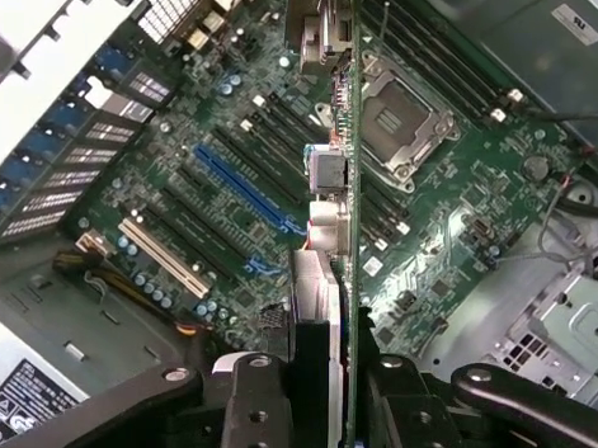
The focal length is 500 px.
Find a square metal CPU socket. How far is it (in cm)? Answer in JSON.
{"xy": [403, 127], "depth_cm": 39.4}
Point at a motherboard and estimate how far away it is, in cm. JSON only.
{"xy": [199, 207], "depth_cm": 39.6}
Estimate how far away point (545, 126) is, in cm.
40.0
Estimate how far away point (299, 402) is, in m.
0.11
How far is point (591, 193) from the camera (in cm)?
41.8
